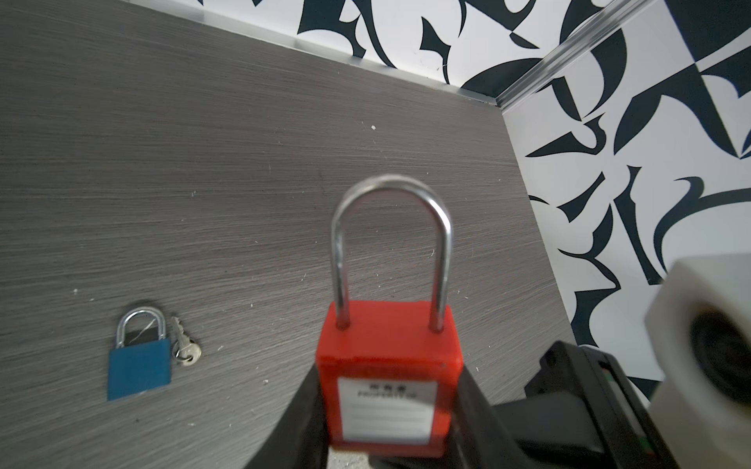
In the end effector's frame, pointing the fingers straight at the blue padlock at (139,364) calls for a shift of 20 cm left and 10 cm down.
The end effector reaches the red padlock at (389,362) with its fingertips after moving 0 cm right, 3 cm up and 2 cm back.
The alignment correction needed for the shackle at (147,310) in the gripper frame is 20 cm left and 8 cm down.
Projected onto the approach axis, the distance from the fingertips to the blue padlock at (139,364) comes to 8 cm.
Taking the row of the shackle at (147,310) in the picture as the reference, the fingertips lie below it.
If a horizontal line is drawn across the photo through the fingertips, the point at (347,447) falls below it.
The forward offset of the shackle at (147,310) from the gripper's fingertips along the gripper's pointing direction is 11 cm.
